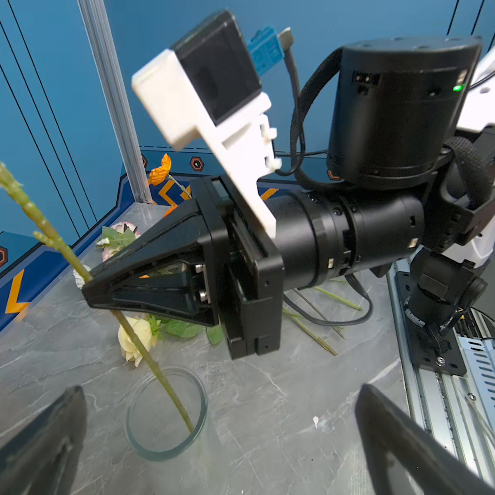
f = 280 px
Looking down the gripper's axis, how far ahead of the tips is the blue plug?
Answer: roughly 0.076 m
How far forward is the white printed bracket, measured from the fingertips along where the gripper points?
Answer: roughly 0.064 m
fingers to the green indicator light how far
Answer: roughly 0.157 m
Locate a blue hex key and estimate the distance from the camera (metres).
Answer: No blue hex key in view, so I can't say.
